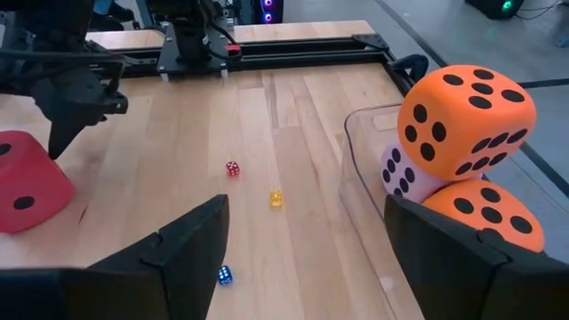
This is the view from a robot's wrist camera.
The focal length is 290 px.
lens-to-red die at column 36, row 188 distance: 306 mm
lateral correction for the red die at column 36, row 188: left: 276 mm
